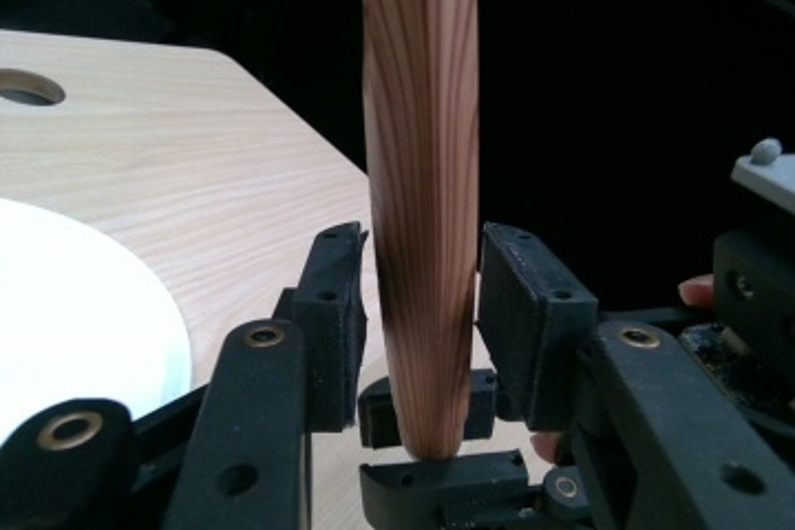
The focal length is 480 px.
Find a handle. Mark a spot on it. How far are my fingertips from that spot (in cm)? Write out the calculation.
Where the fingertips would meet: pixel (433, 273), depth ≈ 11.2 cm
Handle: pixel (425, 221), depth ≈ 8.2 cm
Ahead = object depth - fingertip depth = 8.2 - 11.2 = -3.0 cm
Right of the fingertips ≈ -0.4 cm
Down from the fingertips ≈ -0.9 cm
Distance = √(ahead² + right² + down²) = √((-3.0)² + (-0.4)² + (-0.9)²) = 3.2 cm
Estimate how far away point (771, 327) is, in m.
0.112
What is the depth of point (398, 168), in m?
0.081
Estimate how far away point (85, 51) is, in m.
0.432
